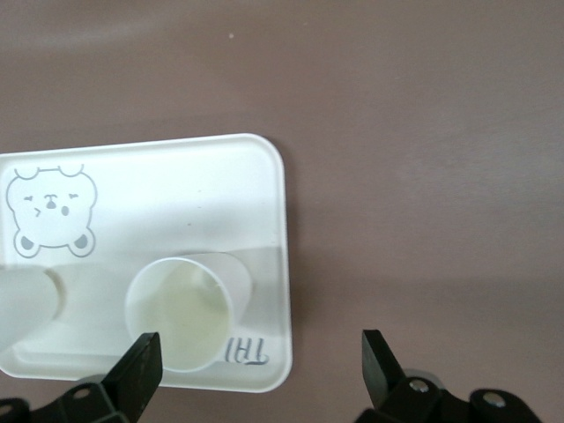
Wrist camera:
**Question:** Is the tool tip closer to the tray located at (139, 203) or the cup located at (190, 299)? Answer in a sentence.
**Answer:** Checking the tray against the cup located at (190, 299), the one nearer my gripper is the cup.

